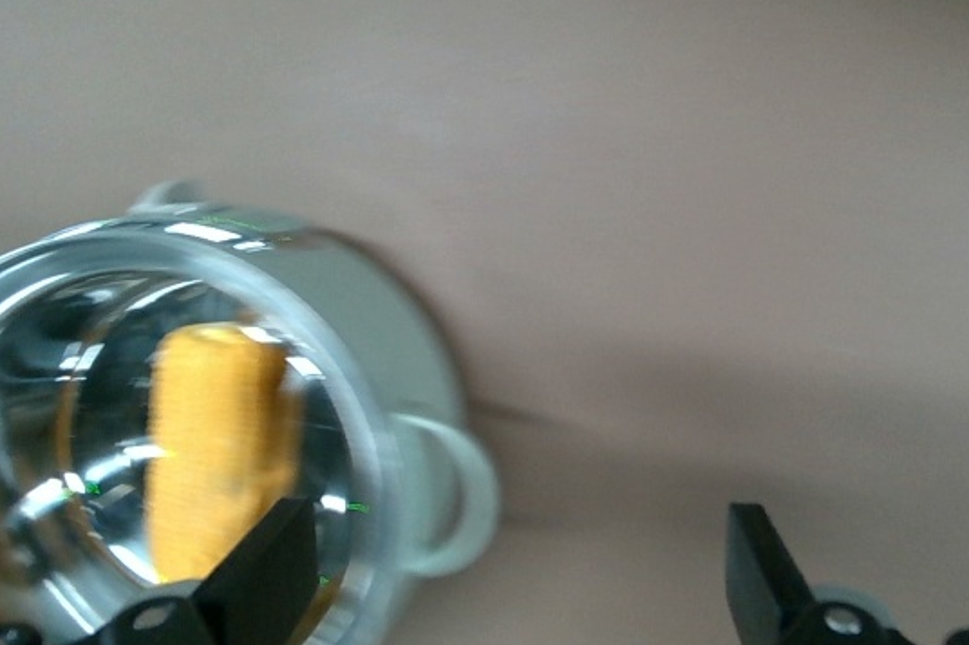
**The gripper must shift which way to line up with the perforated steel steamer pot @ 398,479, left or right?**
Left.

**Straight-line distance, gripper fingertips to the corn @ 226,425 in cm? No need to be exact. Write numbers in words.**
Twenty-six centimetres.

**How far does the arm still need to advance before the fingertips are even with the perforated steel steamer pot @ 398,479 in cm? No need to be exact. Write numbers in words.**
Thirteen centimetres.

